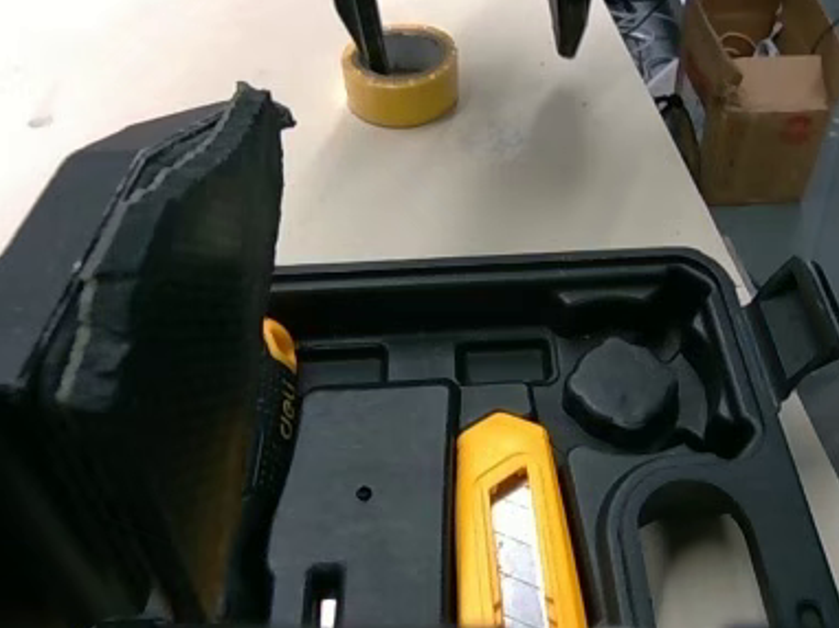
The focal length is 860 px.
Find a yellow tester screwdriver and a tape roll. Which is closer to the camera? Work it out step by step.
Yellow tester screwdriver: pixel (519, 587), depth ≈ 20.0 cm
Tape roll: pixel (418, 93), depth ≈ 36.3 cm
Depths: 20.0 < 36.3
Answer: yellow tester screwdriver
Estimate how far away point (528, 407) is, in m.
0.241
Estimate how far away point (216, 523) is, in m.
0.074
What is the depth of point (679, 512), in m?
0.220
